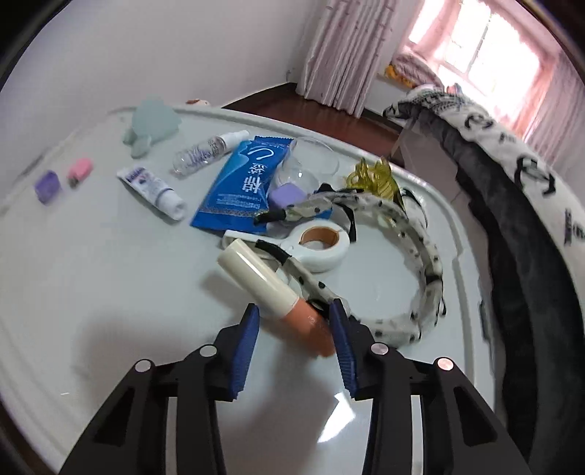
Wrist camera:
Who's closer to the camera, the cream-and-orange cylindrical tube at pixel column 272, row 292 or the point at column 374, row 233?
The cream-and-orange cylindrical tube at pixel column 272, row 292 is closer to the camera.
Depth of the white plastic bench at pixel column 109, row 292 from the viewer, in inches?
Close to 4.3 inches.
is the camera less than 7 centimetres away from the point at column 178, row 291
no
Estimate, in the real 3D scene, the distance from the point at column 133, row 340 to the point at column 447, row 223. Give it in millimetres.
It comes to 355 millimetres.
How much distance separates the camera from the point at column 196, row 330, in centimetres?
It's 11.7 centimetres away.
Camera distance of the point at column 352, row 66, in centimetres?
The depth is 122.0 centimetres.
